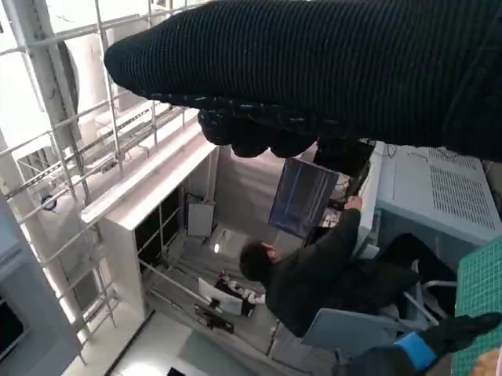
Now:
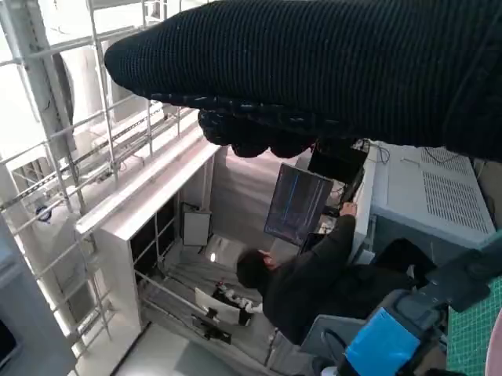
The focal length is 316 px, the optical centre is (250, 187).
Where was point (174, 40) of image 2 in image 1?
on the gripper
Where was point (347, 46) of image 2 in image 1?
on the gripper
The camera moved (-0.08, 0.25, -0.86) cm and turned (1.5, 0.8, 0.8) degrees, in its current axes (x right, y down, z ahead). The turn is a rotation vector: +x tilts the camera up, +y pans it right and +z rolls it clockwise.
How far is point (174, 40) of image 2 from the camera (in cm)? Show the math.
In image 1: it moves with the camera, so can't triangulate
Estimated depth ≈ 7.4 cm
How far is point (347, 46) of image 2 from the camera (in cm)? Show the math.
In image 1: it moves with the camera, so can't triangulate
Estimated depth ≈ 6.0 cm
